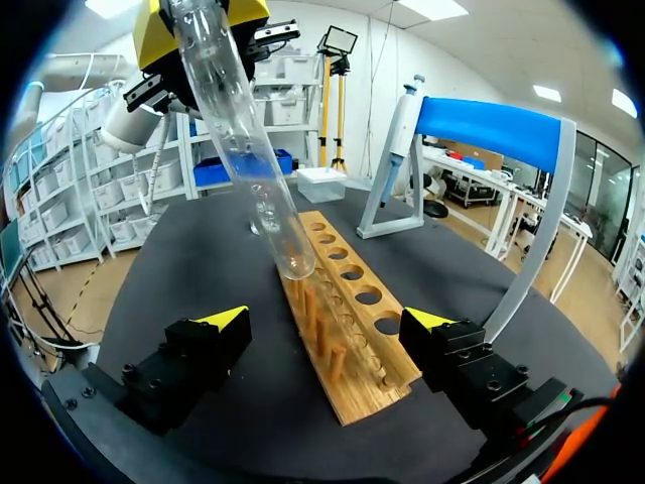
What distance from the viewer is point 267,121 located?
5.064 feet

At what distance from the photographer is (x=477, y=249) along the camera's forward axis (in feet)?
1.19

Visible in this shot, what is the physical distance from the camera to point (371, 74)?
2.03 m

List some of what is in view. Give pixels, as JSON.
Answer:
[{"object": "test tube", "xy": [237, 121]}]

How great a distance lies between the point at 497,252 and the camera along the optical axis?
54.91 inches

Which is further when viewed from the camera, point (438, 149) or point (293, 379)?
point (438, 149)

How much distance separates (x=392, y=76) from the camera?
7.006ft

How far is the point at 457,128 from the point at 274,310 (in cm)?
33.6

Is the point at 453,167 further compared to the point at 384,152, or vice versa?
the point at 453,167

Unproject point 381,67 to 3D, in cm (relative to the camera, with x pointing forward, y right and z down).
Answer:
(203.0, 70.1, -215.0)

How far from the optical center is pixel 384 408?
13.8 cm

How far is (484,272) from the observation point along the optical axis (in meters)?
0.30

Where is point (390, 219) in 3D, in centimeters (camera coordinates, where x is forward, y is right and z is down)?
(47.5, 14.7, -3.6)

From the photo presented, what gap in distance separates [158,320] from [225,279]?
12.3 centimetres

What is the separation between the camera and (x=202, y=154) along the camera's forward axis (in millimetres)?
1855

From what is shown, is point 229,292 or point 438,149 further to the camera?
point 438,149

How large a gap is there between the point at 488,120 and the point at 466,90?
420.3cm

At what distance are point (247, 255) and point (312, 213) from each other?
145mm
